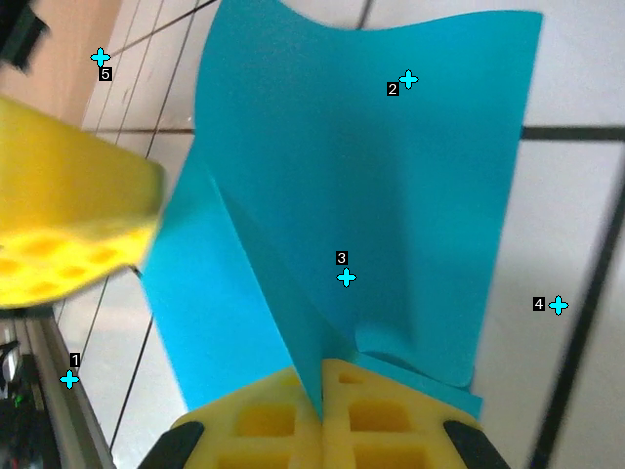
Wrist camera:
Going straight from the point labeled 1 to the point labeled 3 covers 31.0 cm.
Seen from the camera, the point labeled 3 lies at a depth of 10.9 cm.
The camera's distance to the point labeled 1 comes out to 31.3 cm.
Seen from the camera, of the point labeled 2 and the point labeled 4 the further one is the point labeled 2.
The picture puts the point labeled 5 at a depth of 57.2 cm.
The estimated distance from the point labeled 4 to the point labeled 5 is 67.6 cm.
